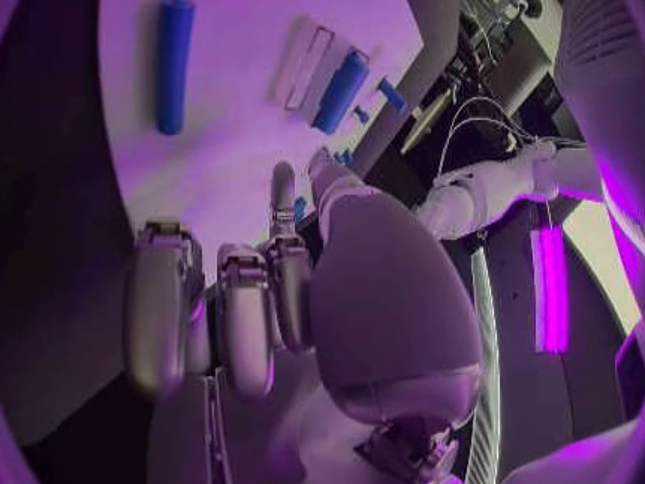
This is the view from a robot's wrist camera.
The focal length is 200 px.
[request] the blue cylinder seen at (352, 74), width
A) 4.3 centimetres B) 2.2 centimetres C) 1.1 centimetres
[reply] B
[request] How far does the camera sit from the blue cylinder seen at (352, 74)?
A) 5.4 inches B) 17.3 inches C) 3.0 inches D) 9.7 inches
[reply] A
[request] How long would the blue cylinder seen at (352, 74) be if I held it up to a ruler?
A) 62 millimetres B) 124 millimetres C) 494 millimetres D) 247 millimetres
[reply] A
